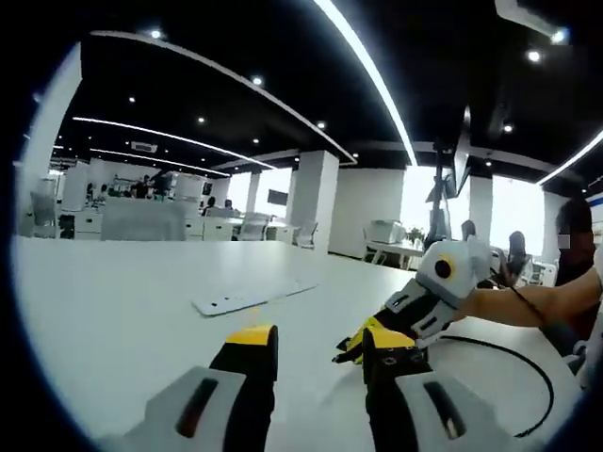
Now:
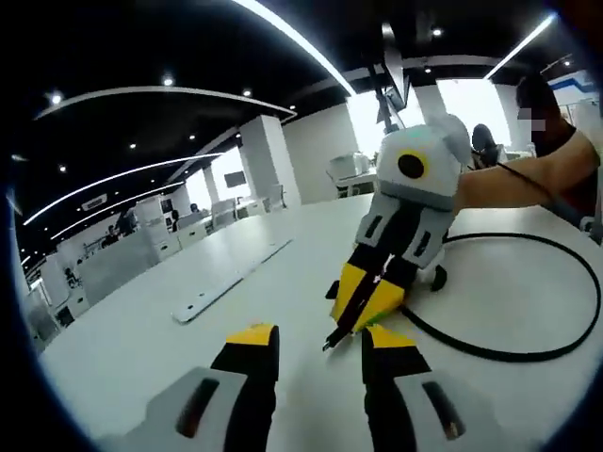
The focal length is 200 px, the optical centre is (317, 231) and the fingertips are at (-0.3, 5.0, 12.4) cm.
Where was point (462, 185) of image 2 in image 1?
[473, 295]
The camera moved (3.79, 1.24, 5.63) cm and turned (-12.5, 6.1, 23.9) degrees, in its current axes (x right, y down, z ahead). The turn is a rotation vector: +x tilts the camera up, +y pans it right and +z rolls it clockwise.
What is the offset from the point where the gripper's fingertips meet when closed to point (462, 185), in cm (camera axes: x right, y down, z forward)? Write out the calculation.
Same point in image 1: (473, 295)
Lens distortion: too large to triangulate
Estimated depth: about 19.3 cm
Right of the camera: about 17.8 cm
Down from the camera: about -5.7 cm
Offset = (right, down, depth) - fingertips = (17.8, -5.7, 19.3) - (-0.3, 5.0, 12.4) = (18.1, -10.7, 6.9) cm
Is that point where the fingertips would close? no
